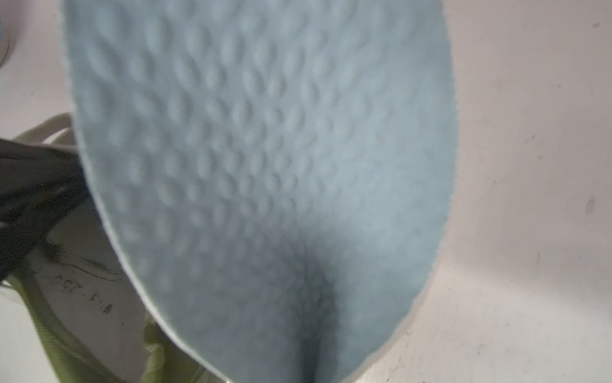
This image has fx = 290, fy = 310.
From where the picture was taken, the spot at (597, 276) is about seventeen centimetres away.
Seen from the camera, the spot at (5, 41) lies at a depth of thirty-five centimetres.
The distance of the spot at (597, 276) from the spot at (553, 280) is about two centimetres.
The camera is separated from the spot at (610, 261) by seventeen centimetres.
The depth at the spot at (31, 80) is thirty-four centimetres.
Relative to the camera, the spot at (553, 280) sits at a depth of eighteen centimetres.
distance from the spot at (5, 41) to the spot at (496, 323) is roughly fifty-eight centimetres
